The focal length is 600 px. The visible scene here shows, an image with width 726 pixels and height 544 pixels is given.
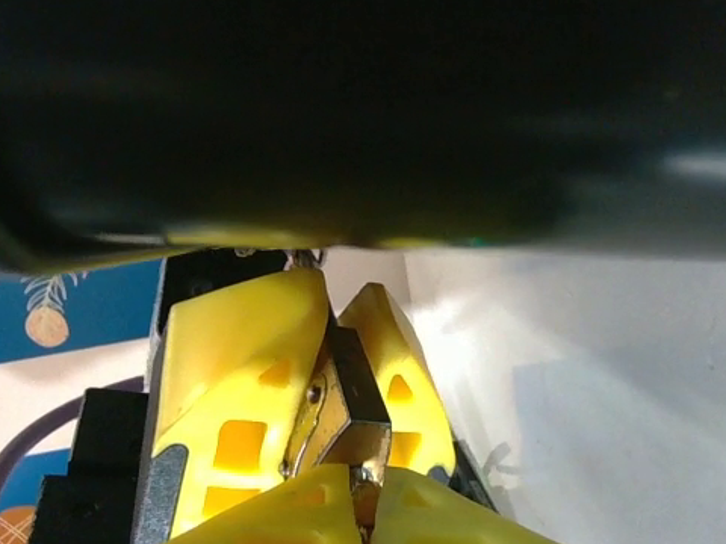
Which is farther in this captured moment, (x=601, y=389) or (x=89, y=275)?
(x=89, y=275)

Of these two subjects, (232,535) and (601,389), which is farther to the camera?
(601,389)

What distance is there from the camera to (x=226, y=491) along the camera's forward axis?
0.10m

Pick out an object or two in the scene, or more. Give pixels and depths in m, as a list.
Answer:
- padlock [359,429]: 0.091 m

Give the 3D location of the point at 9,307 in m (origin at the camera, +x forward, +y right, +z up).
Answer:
(0.699, -0.421, -0.042)

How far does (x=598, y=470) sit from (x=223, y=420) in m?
0.17

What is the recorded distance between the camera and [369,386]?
0.325ft

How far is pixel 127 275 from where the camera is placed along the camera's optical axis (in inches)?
27.74

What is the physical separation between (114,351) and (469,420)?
1.525ft

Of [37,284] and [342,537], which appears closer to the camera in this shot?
[342,537]

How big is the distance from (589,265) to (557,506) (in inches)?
5.45

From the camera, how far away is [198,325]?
112 millimetres

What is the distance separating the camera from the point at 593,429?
219mm

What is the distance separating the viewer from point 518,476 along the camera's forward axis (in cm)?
34.1

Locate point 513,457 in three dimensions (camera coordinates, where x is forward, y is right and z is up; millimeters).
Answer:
(345, 88, -109)

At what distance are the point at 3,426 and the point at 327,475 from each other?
0.79m

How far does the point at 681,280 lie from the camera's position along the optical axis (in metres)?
0.15

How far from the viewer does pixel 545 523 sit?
30.0 centimetres
